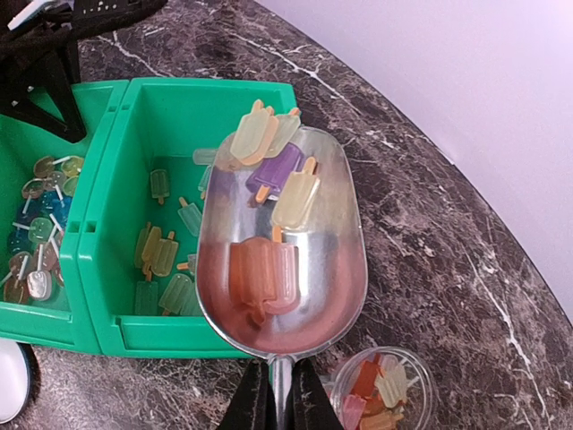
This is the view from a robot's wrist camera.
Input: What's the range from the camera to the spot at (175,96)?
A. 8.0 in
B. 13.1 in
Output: A
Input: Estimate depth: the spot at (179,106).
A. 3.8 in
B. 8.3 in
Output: B
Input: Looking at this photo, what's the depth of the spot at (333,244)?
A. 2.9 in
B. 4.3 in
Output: B
